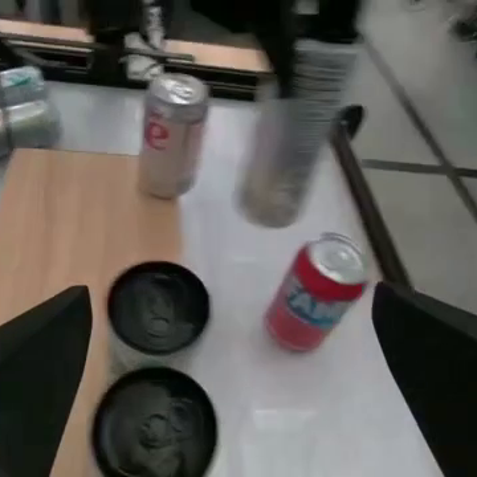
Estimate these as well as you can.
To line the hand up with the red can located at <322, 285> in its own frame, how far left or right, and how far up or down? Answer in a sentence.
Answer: In the gripper's own frame, pointing the fingers straight at the red can located at <322, 285> calls for a shift of 9.5 centimeters to the right and 10.5 centimeters down.
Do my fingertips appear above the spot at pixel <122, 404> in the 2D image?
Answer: Yes.
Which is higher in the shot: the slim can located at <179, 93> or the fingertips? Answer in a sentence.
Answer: The slim can located at <179, 93> is higher in the shot.
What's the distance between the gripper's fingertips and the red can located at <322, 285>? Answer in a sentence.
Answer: From the fingertips, the distance to the red can located at <322, 285> comes to 26.3 centimeters.
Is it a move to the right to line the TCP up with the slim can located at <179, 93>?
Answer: No.
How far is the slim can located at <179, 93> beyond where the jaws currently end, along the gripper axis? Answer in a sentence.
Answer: The gripper's remaining advance to be level with the slim can located at <179, 93> is 33.5 centimeters.
